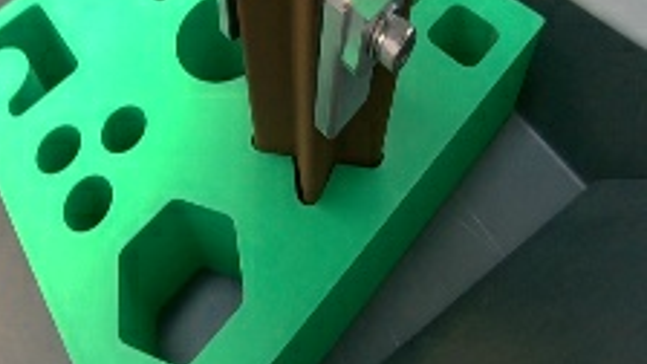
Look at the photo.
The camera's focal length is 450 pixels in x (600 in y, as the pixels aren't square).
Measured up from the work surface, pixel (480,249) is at 0.0 cm.
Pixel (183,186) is 4.8 cm above the work surface.
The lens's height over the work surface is 20.8 cm.
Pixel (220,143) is 4.9 cm above the work surface.
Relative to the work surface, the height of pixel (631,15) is 16.2 cm.
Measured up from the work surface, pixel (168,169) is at 4.9 cm.
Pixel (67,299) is 5.1 cm above the work surface.
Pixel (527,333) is 3.6 cm above the work surface.
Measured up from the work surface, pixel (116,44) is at 5.2 cm.
